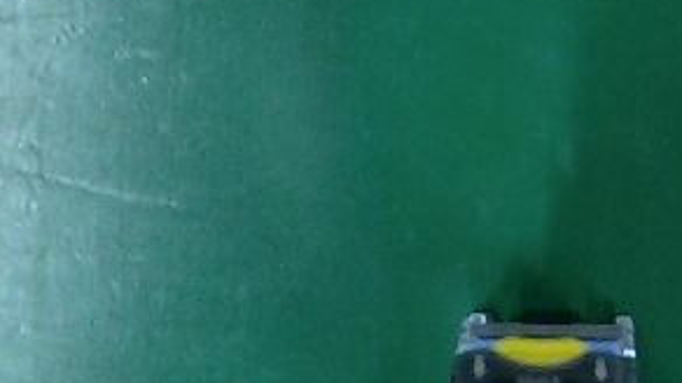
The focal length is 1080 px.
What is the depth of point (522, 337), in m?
0.17
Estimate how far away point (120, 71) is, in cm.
19.3
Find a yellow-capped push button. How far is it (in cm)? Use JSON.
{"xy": [526, 351], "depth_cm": 16.6}
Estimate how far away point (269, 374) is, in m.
0.20
